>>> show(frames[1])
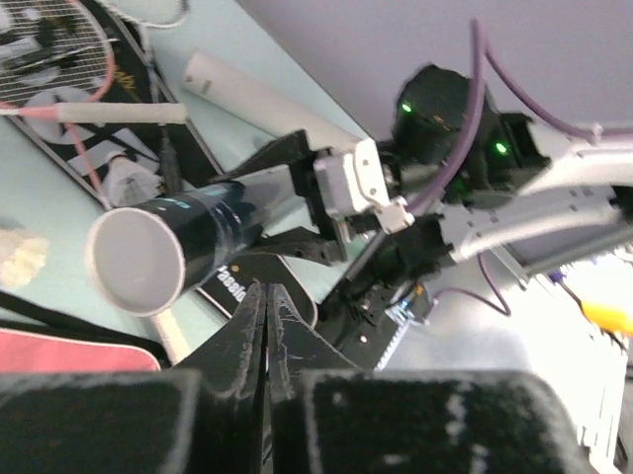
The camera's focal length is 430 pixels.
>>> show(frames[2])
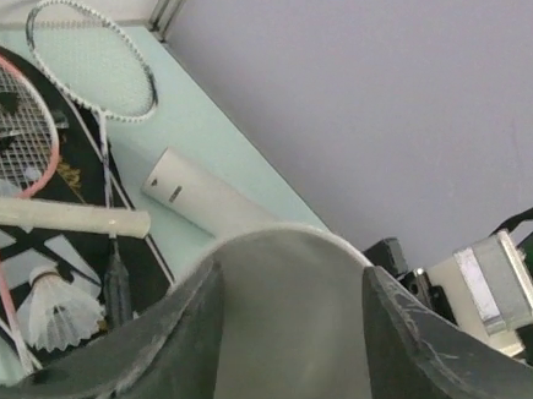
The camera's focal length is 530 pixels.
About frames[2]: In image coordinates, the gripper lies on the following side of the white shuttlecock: right.
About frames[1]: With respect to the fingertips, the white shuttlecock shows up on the left side of the frame.
